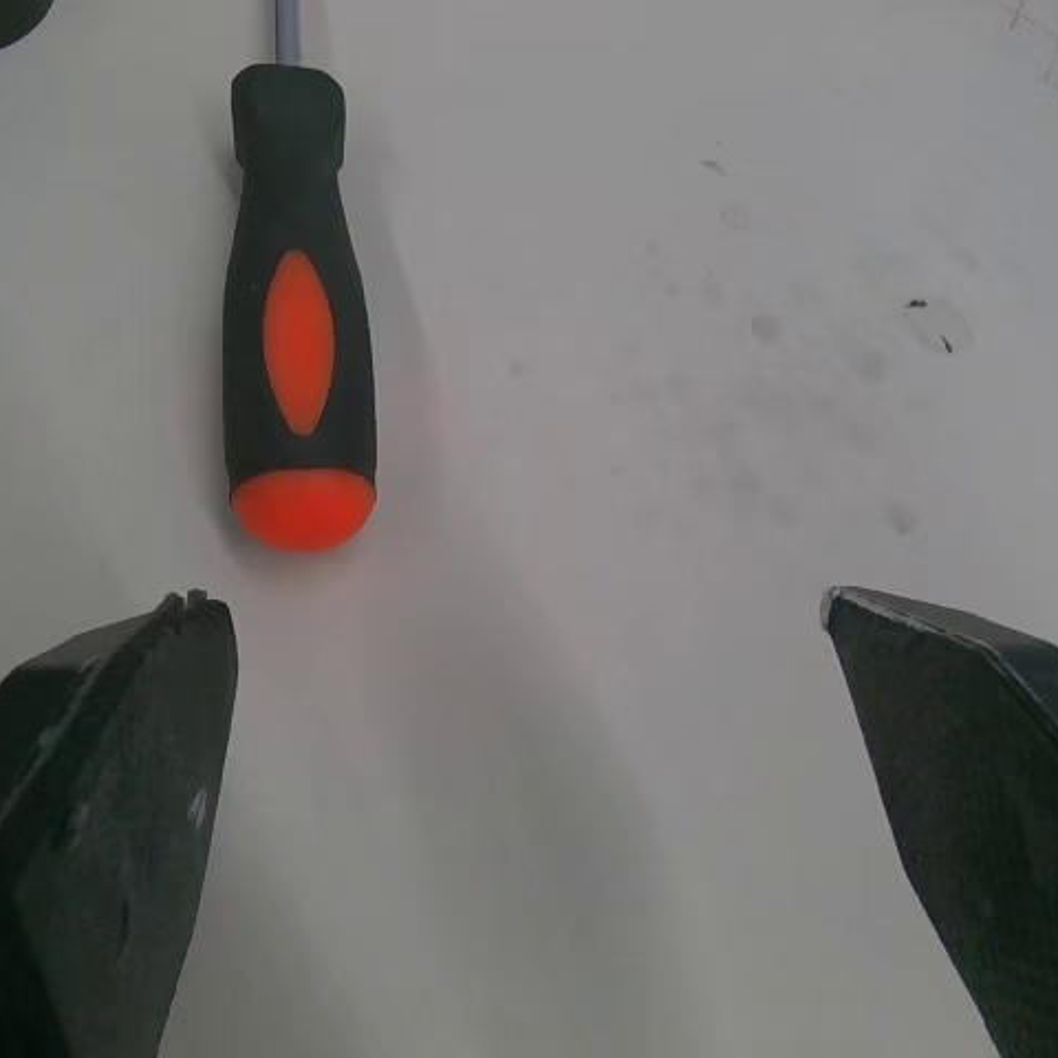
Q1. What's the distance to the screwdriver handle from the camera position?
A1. Approx. 0.136 metres.

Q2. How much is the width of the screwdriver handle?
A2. Approx. 0.022 metres.

